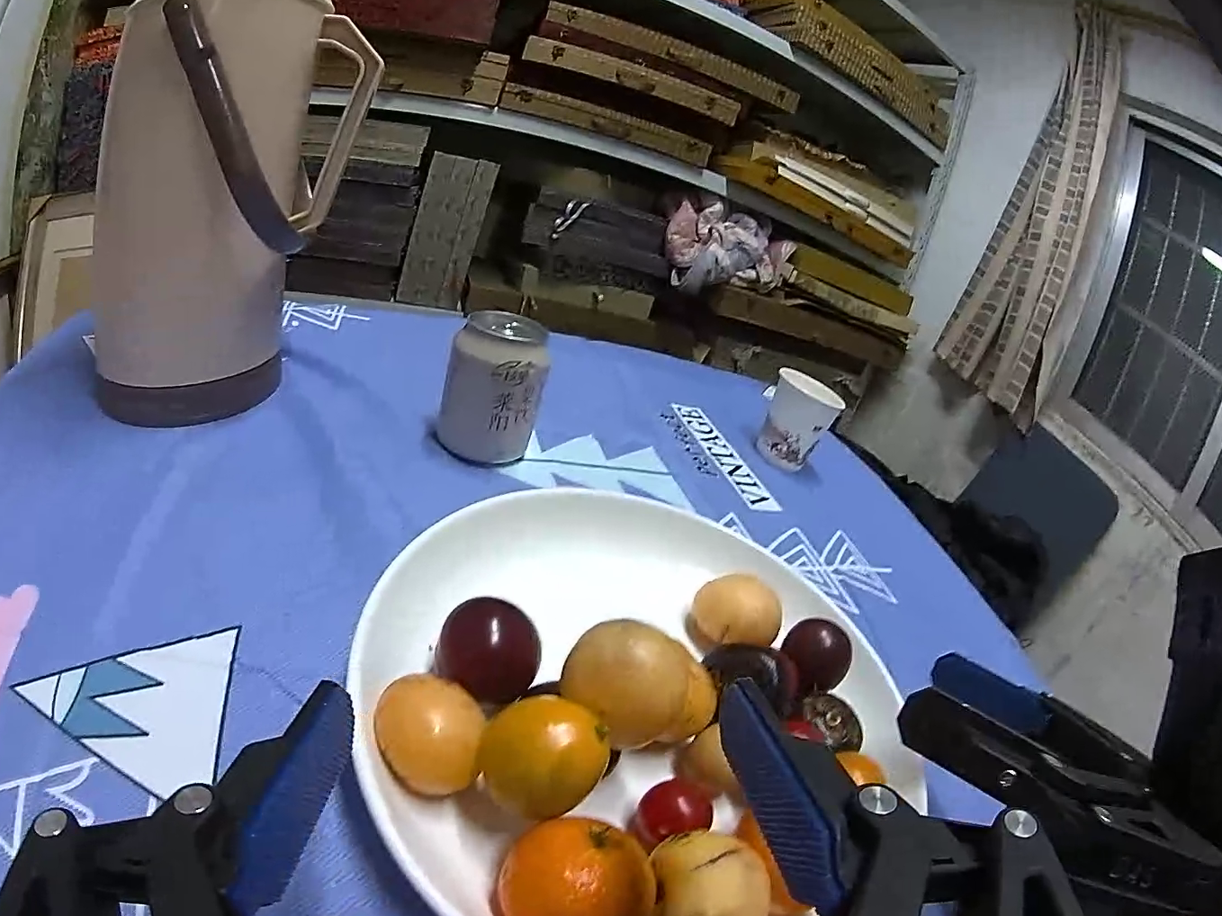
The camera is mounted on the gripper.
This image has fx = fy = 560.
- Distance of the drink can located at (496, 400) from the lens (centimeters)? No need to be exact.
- Close to 33 centimeters.
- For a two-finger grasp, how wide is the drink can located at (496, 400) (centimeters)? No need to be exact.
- 6 centimeters
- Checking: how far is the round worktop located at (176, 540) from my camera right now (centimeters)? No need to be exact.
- 24 centimeters from the camera.
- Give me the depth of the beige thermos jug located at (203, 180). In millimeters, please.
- Around 224 millimeters.
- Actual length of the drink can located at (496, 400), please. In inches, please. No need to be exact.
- Approximately 4 inches.
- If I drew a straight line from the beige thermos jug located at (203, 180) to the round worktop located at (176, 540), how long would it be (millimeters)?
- Roughly 207 millimeters.
